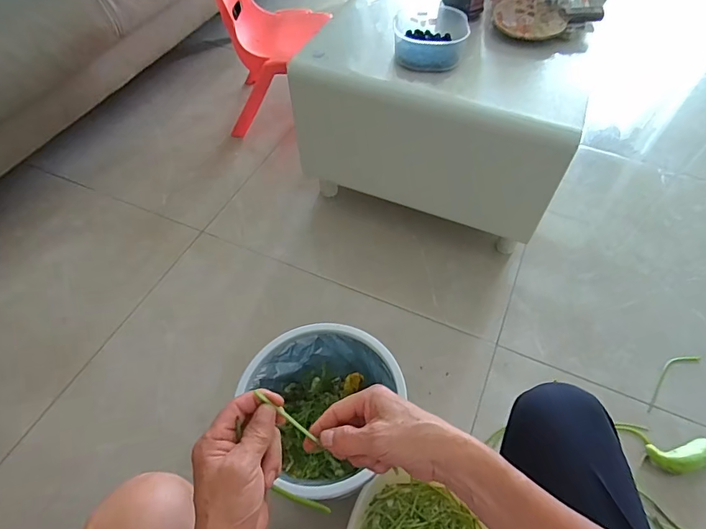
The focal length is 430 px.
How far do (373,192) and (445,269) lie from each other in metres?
0.283

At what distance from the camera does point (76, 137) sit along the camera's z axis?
1.183 meters

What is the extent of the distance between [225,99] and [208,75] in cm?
11.9

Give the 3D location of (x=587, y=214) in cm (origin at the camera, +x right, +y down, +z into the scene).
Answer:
(65.5, -14.0, 115.8)

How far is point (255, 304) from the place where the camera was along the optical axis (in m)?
0.984

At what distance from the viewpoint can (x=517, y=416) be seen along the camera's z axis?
48.2 cm

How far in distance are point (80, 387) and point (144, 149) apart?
2.175 feet

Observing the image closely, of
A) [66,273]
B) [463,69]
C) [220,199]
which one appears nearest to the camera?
[463,69]

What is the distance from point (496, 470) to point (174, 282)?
873mm

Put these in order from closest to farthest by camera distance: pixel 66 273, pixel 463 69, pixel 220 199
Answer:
1. pixel 463 69
2. pixel 66 273
3. pixel 220 199

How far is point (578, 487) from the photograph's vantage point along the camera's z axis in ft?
1.332

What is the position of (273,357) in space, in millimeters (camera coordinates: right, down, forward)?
(-123, 146, 675)

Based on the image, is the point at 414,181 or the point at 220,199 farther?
the point at 220,199

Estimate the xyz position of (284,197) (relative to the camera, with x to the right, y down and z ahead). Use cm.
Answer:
(-18.6, -18.5, 118.9)

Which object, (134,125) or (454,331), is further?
(134,125)

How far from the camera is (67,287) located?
3.388ft

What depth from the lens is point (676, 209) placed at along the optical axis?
109.9cm

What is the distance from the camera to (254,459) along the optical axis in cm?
36.7

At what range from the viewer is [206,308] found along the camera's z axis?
3.230 ft

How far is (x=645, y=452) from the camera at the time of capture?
0.785 metres

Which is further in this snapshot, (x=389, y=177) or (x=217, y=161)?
(x=217, y=161)

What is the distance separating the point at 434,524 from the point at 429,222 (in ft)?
2.163
